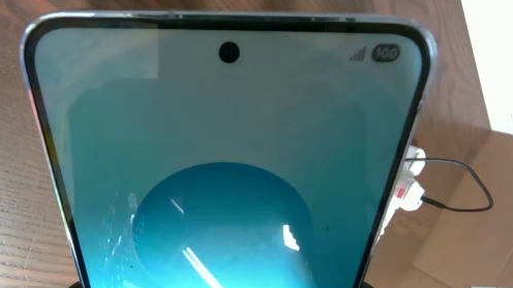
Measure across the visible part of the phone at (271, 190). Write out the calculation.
Actual size ~ 6.9 cm
Edges: (56, 190), (391, 190)
Size in pixels = 391 - 56 = 335 px
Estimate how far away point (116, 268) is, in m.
0.080
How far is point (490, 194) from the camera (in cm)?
83.8
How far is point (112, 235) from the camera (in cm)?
7.5
